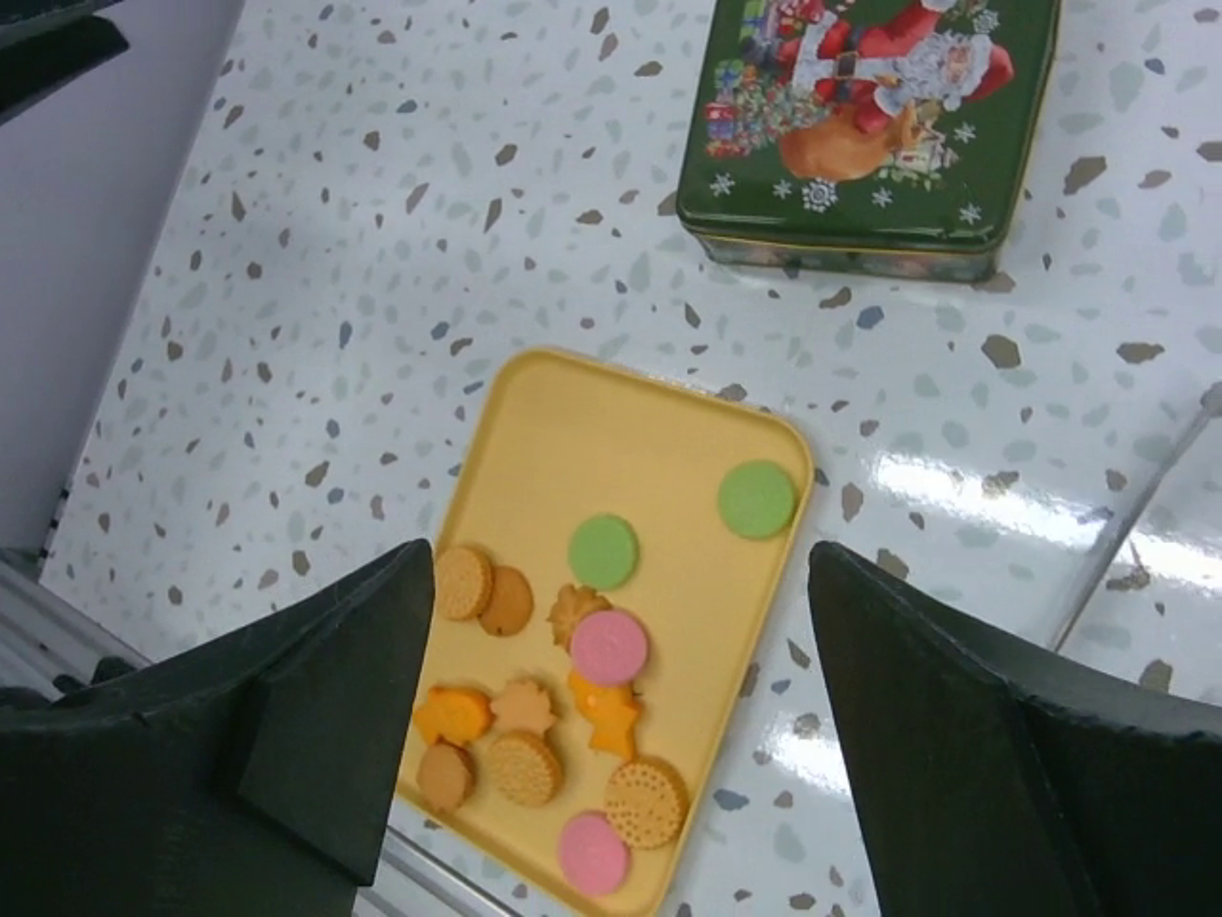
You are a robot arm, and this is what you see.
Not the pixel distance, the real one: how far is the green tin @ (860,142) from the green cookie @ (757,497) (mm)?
191 millimeters
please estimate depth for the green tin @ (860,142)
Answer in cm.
37.4 centimeters
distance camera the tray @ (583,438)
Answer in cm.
47.9 centimeters
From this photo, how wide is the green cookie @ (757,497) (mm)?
43 millimeters
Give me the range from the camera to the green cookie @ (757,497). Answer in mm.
424 millimeters
